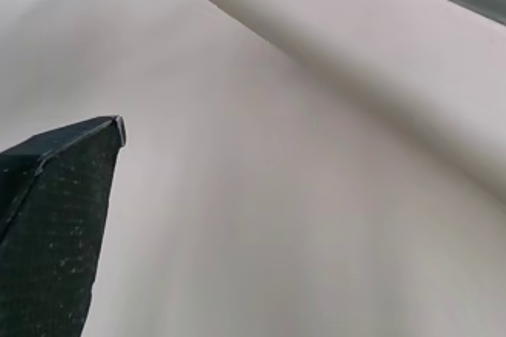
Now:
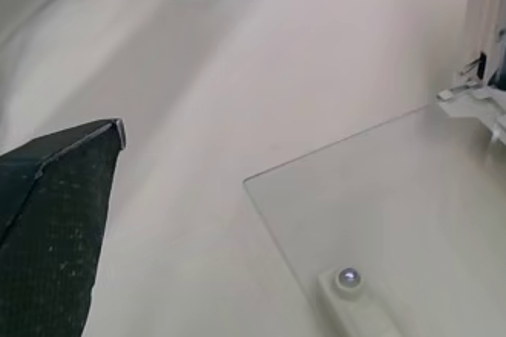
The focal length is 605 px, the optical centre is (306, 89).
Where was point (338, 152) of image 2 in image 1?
[189, 127]
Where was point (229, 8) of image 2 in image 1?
[77, 11]
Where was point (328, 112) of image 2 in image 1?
[181, 89]
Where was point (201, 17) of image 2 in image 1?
[46, 24]
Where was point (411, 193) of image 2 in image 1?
[272, 153]
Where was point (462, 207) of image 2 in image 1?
[330, 156]
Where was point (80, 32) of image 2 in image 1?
out of view
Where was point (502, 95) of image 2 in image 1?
hidden
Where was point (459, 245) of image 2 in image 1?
[327, 196]
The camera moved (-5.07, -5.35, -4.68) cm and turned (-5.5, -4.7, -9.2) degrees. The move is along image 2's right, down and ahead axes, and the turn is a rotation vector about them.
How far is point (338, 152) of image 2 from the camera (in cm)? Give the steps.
In image 1: (189, 127)
Lens distortion: small
With the camera's turn undone = (189, 127) rotated by (5.5, 4.7, 9.2) degrees = (240, 54)
Parallax in x = 240 - 338 = -98 px
Pixels from centre = 240 - 306 = -66 px
Depth = (focal length · move right - pixels from centre · move ahead) / parallax = (605 · (-5.07) - (-66) · (-4.68)) / (-98) = (-3067.35 - 308.88) / (-98) = -3376.23 / (-98) = 34.5 cm
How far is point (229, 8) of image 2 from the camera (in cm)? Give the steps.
In image 1: (77, 11)
Lens distortion: small
With the camera's turn undone = (77, 11) rotated by (5.5, 4.7, 9.2) degrees = (148, -78)
Parallax in y = -78 - 8 = -86 px
Pixels from centre = -78 - 89 = -167 px
Depth = (focal length · move down - pixels from centre · move ahead) / parallax = (605 · (-5.35) - (-167) · (-4.68)) / (-86) = (-3236.75 - 781.56) / (-86) = -4018.31 / (-86) = 46.7 cm
